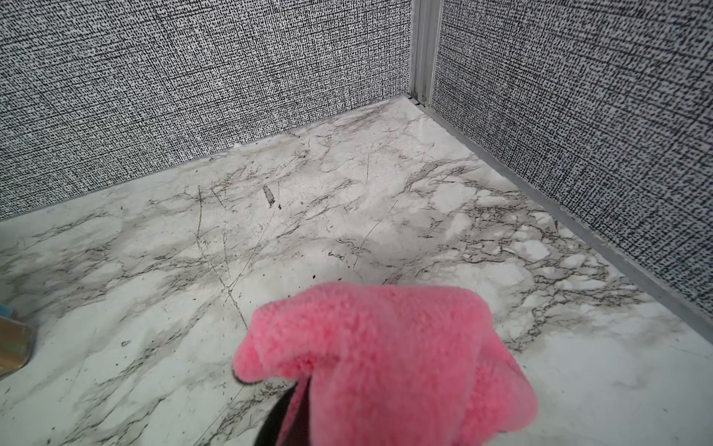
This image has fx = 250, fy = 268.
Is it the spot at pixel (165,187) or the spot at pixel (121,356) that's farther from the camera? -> spot at pixel (165,187)
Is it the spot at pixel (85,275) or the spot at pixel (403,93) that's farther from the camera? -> spot at pixel (403,93)
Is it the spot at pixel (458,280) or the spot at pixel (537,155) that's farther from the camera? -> spot at pixel (537,155)
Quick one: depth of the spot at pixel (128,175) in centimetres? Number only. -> 43.6
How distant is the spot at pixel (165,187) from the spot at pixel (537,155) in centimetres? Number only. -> 56.7
